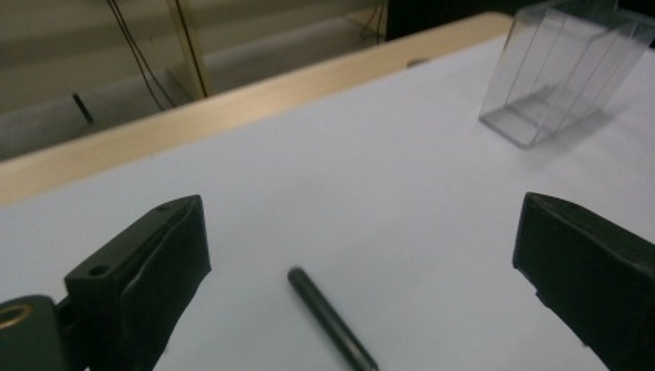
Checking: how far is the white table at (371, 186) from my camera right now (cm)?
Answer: ~26.9 cm
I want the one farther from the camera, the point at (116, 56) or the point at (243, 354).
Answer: the point at (116, 56)
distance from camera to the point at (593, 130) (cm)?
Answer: ~31.8 cm
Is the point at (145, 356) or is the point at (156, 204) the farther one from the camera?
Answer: the point at (156, 204)
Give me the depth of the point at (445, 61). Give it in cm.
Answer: ~41.3 cm
